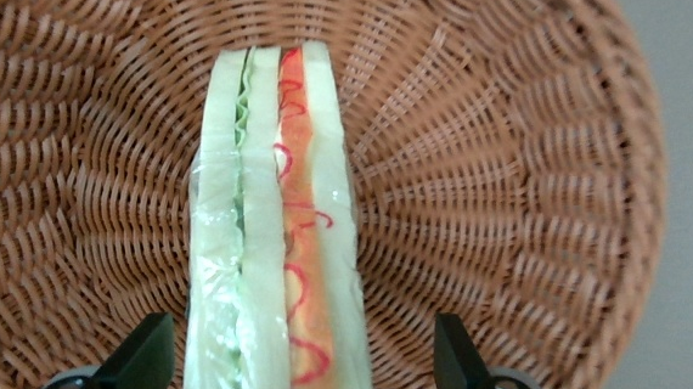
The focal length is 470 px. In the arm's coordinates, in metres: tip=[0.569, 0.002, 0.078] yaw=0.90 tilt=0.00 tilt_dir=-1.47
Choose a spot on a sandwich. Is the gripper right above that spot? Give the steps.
Sandwich: at (277, 265)
Where the gripper would land: (307, 323)
Gap right in the picture: about -0.006 m
Gap up in the picture: about 0.031 m
Picture right, in the arm's axes = (cos(yaw), sin(yaw)) = (cos(0.90), sin(0.90)) = (0.622, 0.783)
Picture up, in the arm's axes = (-sin(yaw), cos(yaw)) = (-0.783, 0.622)
Move = gap right * picture right + gap up * picture up = -0.006 * (0.622, 0.783) + 0.031 * (-0.783, 0.622) = (-0.028, 0.015) m
Goal = tip + move = (0.569, 0.002) + (-0.028, 0.015) = (0.541, 0.017) m
Distance to move = sqrt((-0.028)^2 + 0.015^2) = 0.032 m
Lined up (within 0.02 m)? 0.032 >= 0.02, so no
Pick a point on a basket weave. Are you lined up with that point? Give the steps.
Basket weave: at (497, 117)
Where the gripper would land: (307, 323)
Gap right in the picture: about 0.085 m
Gap up in the picture: about 0.068 m
Picture right, in the arm's axes = (cos(yaw), sin(yaw)) = (cos(0.90), sin(0.90)) = (0.622, 0.783)
Picture up, in the arm's axes = (-sin(yaw), cos(yaw)) = (-0.783, 0.622)
Move = gap right * picture right + gap up * picture up = 0.085 * (0.622, 0.783) + 0.068 * (-0.783, 0.622) = (0.000, 0.109) m
Goal = tip + move = (0.569, 0.002) + (0.000, 0.109) = (0.569, 0.111) m
Distance to move = sqrt(0.000^2 + 0.109^2) = 0.109 m
Lined up (within 0.02 m)? 0.109 >= 0.02, so no
